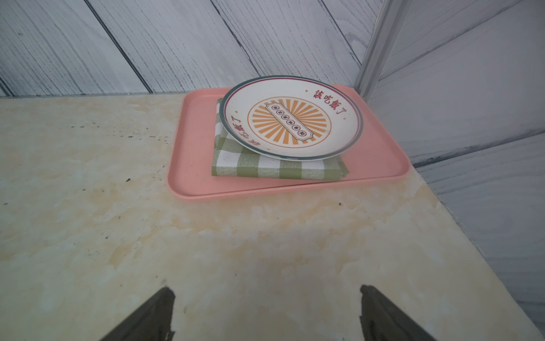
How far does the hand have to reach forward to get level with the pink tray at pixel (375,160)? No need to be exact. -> 19 centimeters.
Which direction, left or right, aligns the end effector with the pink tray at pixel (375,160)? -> Right.
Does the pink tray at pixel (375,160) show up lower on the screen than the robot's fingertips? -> No.
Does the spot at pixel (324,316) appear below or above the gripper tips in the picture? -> Below.
